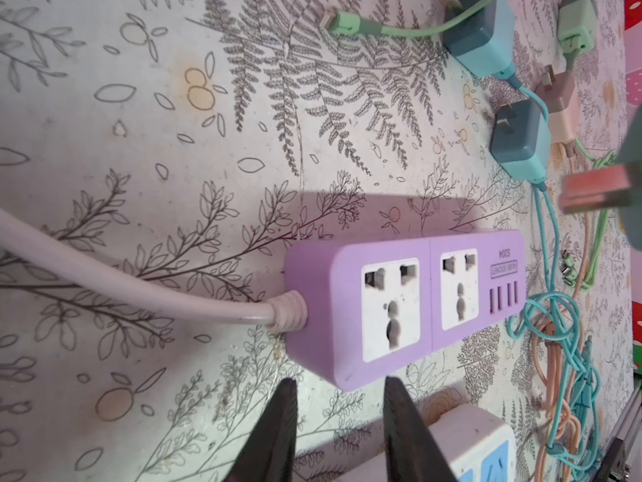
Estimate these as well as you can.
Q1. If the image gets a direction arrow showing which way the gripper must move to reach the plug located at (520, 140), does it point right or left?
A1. right

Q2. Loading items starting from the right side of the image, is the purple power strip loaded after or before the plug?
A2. after

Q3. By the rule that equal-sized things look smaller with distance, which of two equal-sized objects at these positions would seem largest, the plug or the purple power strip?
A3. the purple power strip

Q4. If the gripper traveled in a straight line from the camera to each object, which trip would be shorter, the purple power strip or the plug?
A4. the purple power strip

